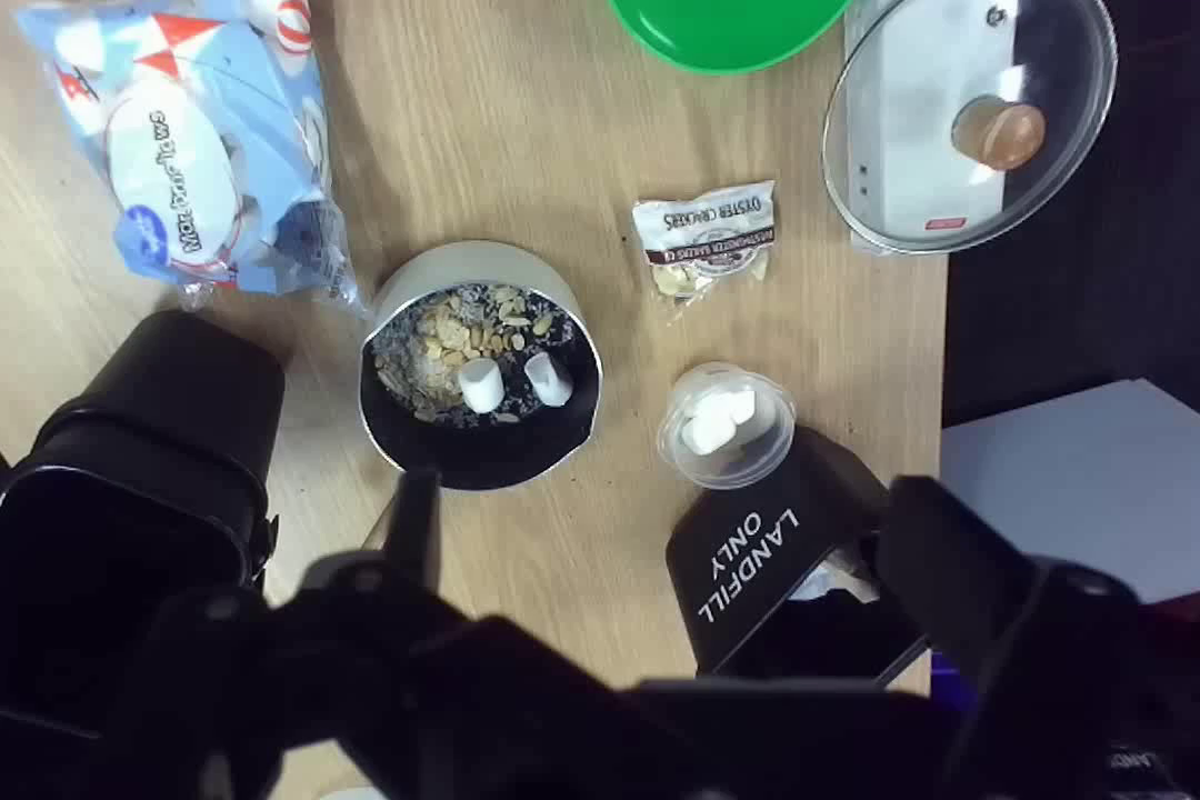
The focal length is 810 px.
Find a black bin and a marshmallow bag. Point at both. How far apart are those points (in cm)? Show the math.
Black bin: at (138, 470), depth ≈ 38.8 cm
Marshmallow bag: at (187, 85), depth ≈ 43.7 cm
Gap across the image ≈ 20.3 cm
Depth gap = 43.7 − 38.8 = 4.9 cm
Distance = √(gap across the image² + depth gap²) = √(20.3² + 4.9²) = 20.9 cm
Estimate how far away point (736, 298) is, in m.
0.61
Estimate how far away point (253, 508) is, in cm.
43.6
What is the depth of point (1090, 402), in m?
1.59
